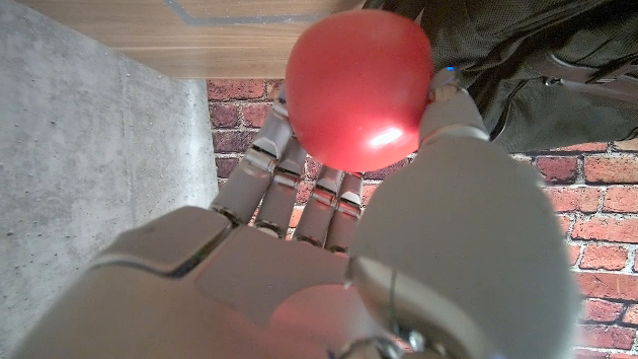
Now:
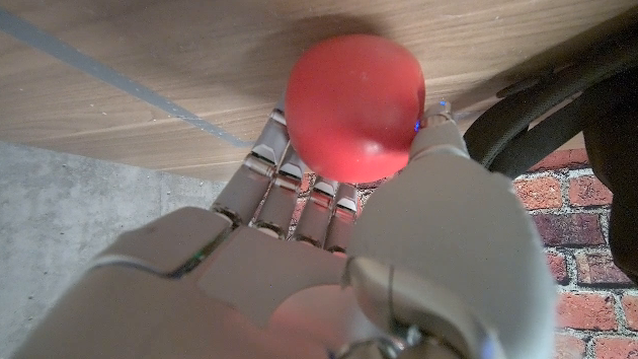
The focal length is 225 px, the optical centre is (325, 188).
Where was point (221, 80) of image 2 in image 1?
out of view
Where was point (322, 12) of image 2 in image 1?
out of view
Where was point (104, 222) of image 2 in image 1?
[70, 83]
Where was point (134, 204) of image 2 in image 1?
[95, 75]
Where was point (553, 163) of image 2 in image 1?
hidden
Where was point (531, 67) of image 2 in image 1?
out of view
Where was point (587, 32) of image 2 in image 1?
out of view
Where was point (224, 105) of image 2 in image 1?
out of view
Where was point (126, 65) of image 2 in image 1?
out of view
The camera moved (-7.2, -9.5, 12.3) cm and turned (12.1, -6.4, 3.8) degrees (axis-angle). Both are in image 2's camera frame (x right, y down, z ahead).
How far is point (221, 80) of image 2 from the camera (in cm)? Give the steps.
Match in image 1: out of view, so can't triangulate
Depth by eye ≈ 16.1 cm
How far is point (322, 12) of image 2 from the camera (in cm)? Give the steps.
Match in image 1: out of view, so can't triangulate
Depth by eye ≈ 11.1 cm
